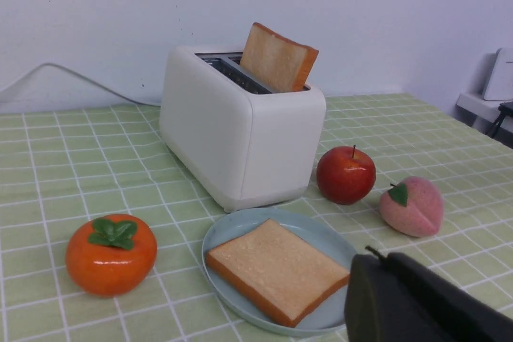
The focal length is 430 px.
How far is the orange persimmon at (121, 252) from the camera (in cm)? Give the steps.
True size ~ 8.8 cm
Endpoints: (66, 269), (156, 242)
Size in the image = sqrt((156 - 66)**2 + (269 - 242)**2) = 94 px
Distance = focal length * true size / size in the image = 430 * 8.8 / 94 = 40.3 cm
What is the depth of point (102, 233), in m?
0.414
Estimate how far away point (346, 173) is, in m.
0.588
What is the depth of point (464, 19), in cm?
106.5
